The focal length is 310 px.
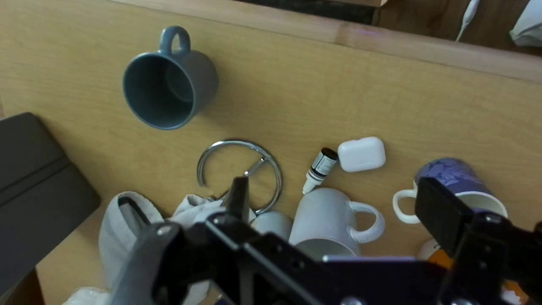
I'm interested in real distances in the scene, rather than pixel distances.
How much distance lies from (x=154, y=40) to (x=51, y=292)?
64.9 centimetres

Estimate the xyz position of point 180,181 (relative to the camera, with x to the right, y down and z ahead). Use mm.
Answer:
(-151, 45, 502)

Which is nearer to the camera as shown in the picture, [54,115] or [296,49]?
[296,49]

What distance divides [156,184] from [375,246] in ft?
1.20

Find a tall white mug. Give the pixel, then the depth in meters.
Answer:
(321, 216), 0.377 meters

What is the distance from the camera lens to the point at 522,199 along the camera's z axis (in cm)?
41.3

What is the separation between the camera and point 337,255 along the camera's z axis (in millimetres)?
345

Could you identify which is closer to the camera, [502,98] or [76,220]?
[502,98]

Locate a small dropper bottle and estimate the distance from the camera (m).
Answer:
(321,166), 0.412 m

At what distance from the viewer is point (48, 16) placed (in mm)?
427

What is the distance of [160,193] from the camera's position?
0.52m

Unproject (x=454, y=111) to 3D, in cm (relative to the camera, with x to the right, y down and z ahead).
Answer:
(22.2, -5.2, 38.1)

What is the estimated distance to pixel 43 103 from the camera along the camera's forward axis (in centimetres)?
48.9

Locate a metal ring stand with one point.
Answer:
[277,178]

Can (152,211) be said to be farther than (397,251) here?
Yes

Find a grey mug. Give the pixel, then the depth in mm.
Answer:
[203,79], 367 mm

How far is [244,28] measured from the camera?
387 millimetres

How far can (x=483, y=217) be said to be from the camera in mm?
118

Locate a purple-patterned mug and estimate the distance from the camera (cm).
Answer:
(451, 174), 36.2 cm

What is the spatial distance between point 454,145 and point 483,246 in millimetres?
351

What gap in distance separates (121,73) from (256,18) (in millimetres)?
211

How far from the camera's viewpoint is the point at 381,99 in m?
0.39
